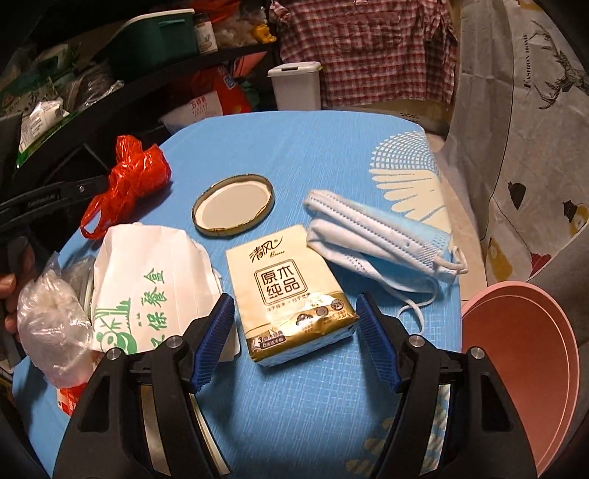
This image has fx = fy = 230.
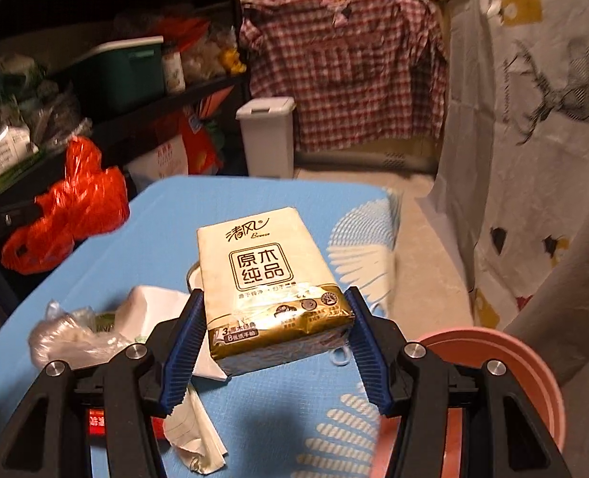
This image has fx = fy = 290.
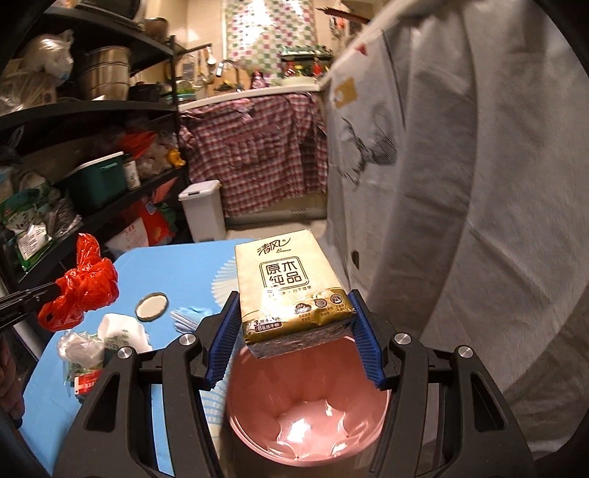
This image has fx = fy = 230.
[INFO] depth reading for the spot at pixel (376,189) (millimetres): 444
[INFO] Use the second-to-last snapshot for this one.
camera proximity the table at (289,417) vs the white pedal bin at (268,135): table
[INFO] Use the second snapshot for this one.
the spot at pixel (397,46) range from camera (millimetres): 889
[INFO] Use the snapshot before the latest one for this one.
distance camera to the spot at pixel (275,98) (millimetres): 1081
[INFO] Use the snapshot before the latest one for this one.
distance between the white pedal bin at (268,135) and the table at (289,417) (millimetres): 962
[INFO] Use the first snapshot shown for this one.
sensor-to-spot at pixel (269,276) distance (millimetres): 117
